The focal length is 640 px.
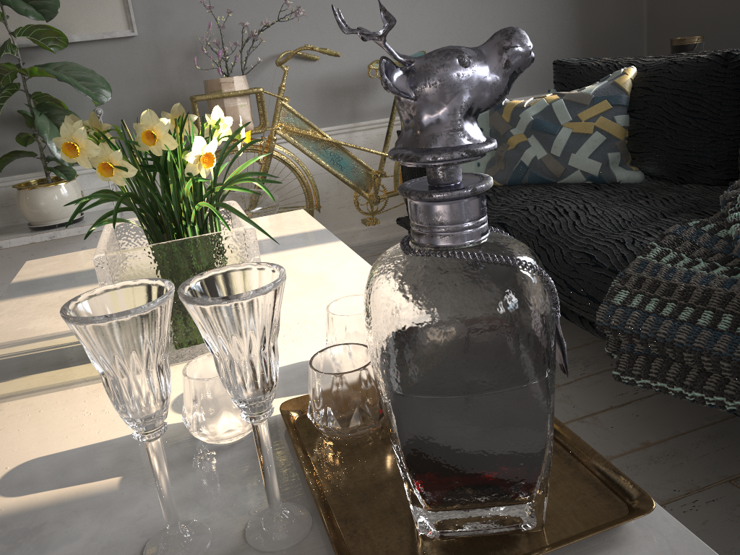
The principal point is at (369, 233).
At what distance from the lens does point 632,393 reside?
160 cm

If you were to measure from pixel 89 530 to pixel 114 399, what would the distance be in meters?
0.18

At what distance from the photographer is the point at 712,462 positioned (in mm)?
1318

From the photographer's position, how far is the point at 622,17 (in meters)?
3.41

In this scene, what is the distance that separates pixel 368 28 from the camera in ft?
9.82

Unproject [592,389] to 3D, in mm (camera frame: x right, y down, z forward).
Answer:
(572, 400, 1640)

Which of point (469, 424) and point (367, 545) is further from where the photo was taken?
point (367, 545)

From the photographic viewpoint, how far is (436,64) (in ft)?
1.42

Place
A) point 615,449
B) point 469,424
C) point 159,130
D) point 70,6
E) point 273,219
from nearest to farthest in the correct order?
point 469,424, point 159,130, point 615,449, point 273,219, point 70,6

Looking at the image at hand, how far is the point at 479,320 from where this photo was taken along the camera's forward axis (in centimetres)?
43

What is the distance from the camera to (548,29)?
3283mm

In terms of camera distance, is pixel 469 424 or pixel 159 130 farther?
pixel 159 130

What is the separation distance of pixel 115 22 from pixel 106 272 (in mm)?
2153

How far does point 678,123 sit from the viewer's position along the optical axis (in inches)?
74.7

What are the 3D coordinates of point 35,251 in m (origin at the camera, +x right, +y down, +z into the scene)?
(-1.44, 0.07, 2.75)

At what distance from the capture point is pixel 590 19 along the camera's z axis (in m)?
3.35

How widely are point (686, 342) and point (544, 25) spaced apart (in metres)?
2.49

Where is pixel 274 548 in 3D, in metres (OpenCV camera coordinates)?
(-0.08, 0.26, 0.52)

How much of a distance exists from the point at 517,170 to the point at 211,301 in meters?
1.81

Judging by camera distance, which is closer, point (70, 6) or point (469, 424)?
point (469, 424)

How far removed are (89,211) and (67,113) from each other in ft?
1.67

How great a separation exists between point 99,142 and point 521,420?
2.09 feet

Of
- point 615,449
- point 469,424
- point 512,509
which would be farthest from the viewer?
point 615,449
